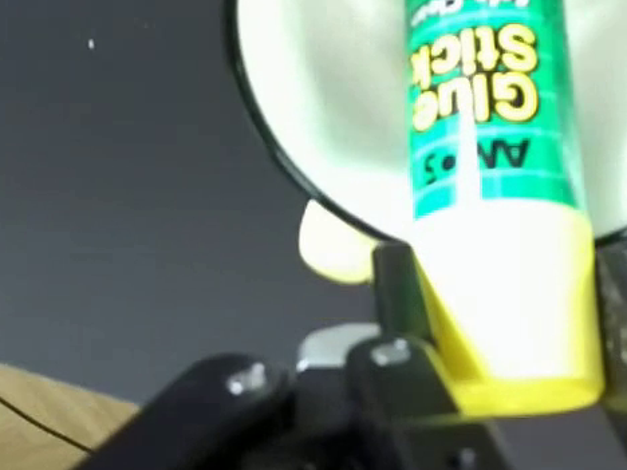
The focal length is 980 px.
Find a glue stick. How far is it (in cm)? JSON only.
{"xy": [503, 235], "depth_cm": 15.8}
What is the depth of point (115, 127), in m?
0.280
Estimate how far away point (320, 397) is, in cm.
12.6
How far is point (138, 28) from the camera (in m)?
0.263
